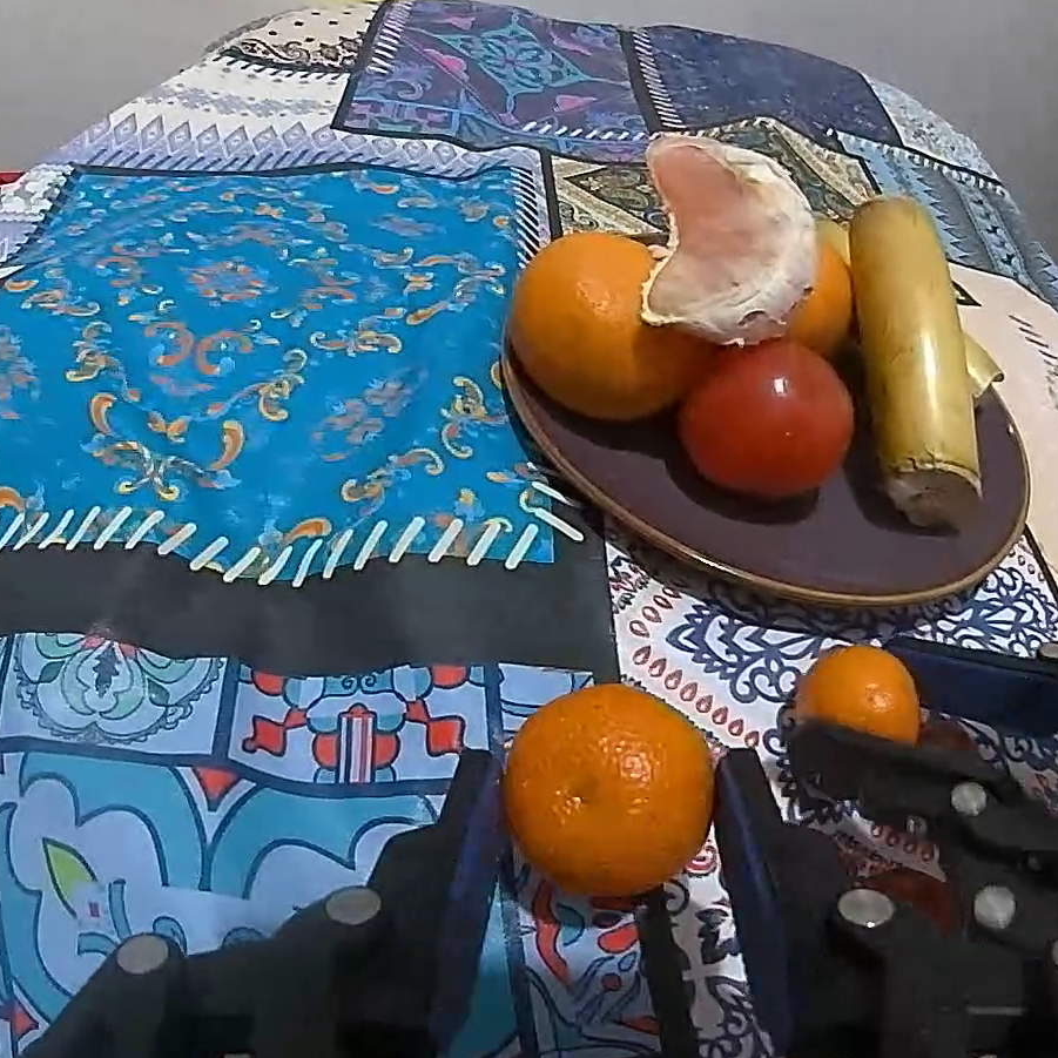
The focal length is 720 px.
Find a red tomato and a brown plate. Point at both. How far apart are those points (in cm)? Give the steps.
Red tomato: pixel (772, 425), depth ≈ 18.9 cm
Brown plate: pixel (836, 543), depth ≈ 21.4 cm
Difference across the image ≈ 3.9 cm
Depth difference = 21.4 - 18.9 = 2.5 cm
Total distance = √(difference across the image² + depth difference²) = √(3.9² + 2.5²) = 4.6 cm
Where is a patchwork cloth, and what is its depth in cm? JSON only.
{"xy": [152, 526], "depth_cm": 16.4}
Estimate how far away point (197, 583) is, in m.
0.164
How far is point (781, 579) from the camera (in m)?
0.187
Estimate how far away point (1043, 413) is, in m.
0.298
